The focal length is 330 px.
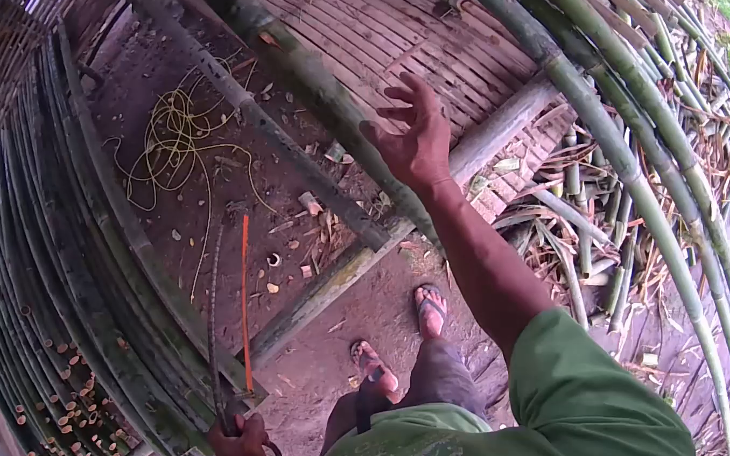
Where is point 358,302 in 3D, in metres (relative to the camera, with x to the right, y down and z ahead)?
(-0.029, 0.291, 1.270)

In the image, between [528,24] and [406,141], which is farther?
[528,24]

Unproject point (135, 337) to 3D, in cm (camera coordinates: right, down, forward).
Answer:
(-62.0, 29.2, 70.0)

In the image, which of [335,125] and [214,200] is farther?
[214,200]

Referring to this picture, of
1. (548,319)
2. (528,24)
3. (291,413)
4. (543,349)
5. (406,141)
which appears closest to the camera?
(543,349)

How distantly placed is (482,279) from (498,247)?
3.9cm

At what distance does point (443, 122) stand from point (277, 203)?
41.18 inches

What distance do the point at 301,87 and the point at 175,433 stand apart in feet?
2.675

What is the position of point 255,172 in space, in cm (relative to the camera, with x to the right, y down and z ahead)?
(-45.4, -22.9, 131.1)

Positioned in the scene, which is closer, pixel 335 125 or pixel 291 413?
pixel 335 125

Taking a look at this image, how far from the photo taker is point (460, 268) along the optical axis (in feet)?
1.178

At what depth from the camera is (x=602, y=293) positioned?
1110mm

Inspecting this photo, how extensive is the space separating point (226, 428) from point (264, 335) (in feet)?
1.179

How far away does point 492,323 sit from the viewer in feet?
1.100

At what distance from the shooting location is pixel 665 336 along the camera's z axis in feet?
3.512

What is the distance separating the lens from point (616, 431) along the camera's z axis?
0.137 m

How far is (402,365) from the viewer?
124.1 cm

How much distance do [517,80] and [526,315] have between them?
0.552 metres

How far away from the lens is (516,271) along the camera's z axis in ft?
1.049

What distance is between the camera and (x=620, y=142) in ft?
1.654

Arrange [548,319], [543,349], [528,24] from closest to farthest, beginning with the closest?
[543,349] < [548,319] < [528,24]

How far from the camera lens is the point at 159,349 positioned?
2.259 feet

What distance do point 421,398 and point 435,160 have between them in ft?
1.511
